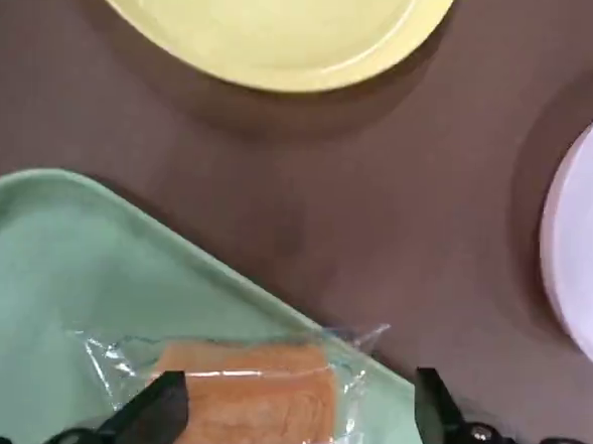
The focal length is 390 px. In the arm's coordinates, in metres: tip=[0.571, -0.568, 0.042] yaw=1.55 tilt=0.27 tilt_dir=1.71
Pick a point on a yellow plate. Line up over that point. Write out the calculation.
Yellow plate: at (287, 45)
Going straight down, the gripper lands at: (290, 348)
Offset right in the image ≈ 0.001 m
Offset up in the image ≈ 0.141 m
Image right, in the arm's axes = (cos(yaw), sin(yaw)) = (cos(1.55), sin(1.55)) = (0.021, 1.000)
Image up, in the arm's axes = (-sin(yaw), cos(yaw)) = (-1.000, 0.021)
Move = offset right × image right + offset up × image up = 0.001 × (0.021, 1.000) + 0.141 × (-1.000, 0.021) = (-0.141, 0.004) m
Goal = tip + move = (0.571, -0.568) + (-0.141, 0.004) = (0.430, -0.564) m
Length of the move = √((-0.141)² + 0.004²) = 0.141 m
Lined up to begin with (within 0.02 m)? 0.141 ≥ 0.02, so no
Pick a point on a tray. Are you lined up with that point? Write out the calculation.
Tray: at (88, 262)
Going straight down, the gripper lands at: (290, 348)
Offset right in the image ≈ -0.088 m
Offset up in the image ≈ 0.043 m
Image right, in the arm's axes = (cos(yaw), sin(yaw)) = (cos(1.55), sin(1.55)) = (0.021, 1.000)
Image up, in the arm's axes = (-sin(yaw), cos(yaw)) = (-1.000, 0.021)
Move = offset right × image right + offset up × image up = -0.088 × (0.021, 1.000) + 0.043 × (-1.000, 0.021) = (-0.045, -0.087) m
Goal = tip + move = (0.571, -0.568) + (-0.045, -0.087) = (0.526, -0.655) m
Length of the move = √((-0.045)² + (-0.087)²) = 0.098 m
Lined up (within 0.02 m)? 0.098 ≥ 0.02, so no
